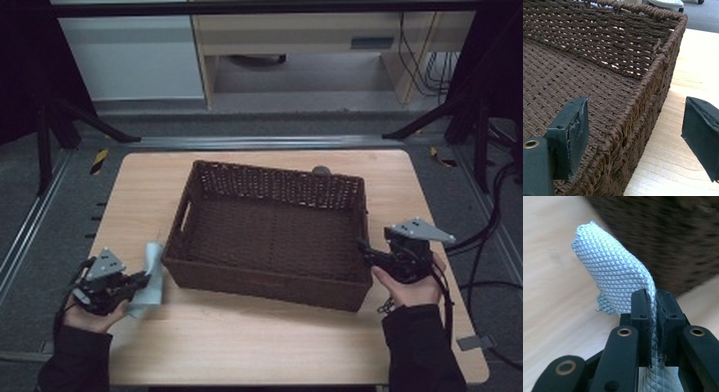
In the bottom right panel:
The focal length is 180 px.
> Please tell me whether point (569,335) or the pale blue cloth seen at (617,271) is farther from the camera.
point (569,335)
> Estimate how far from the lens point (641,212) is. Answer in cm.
15
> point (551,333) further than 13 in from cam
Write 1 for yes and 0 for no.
0
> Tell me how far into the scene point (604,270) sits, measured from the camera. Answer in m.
0.11
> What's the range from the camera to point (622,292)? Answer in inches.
4
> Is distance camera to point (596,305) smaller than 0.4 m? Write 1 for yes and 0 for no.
1
